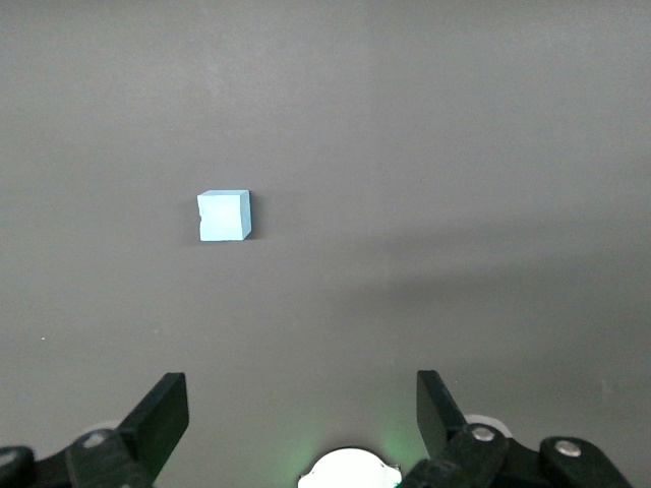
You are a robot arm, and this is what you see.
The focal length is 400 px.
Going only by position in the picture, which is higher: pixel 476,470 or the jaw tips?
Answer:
The jaw tips.
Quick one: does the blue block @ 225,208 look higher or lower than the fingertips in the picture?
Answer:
Higher.
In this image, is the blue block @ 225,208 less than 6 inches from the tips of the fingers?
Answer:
No.
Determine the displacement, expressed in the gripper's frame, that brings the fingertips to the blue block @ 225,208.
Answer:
Left by 5.0 inches, up by 3.3 inches, forward by 14.3 inches.
